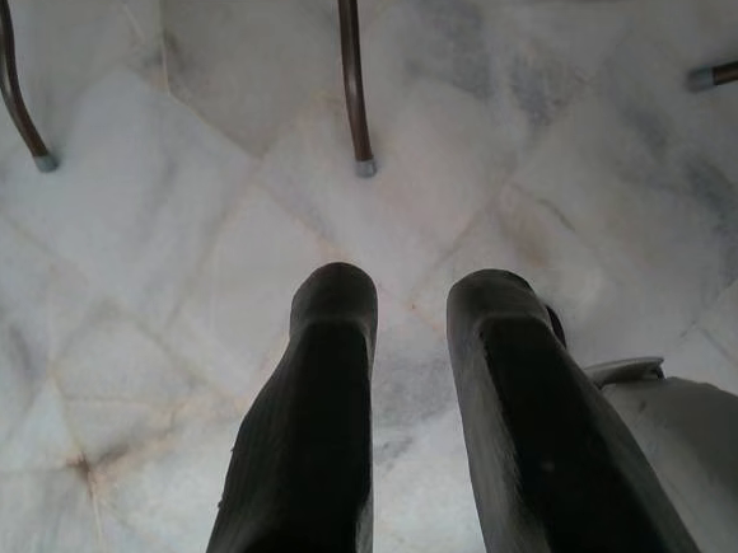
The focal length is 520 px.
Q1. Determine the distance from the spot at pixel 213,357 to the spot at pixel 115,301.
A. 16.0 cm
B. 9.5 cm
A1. A

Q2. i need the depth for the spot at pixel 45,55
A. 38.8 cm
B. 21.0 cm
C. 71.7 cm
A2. C

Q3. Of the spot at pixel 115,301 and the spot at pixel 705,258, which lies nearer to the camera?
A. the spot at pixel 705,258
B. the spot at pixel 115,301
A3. A

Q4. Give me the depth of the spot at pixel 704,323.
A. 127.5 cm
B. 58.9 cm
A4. B

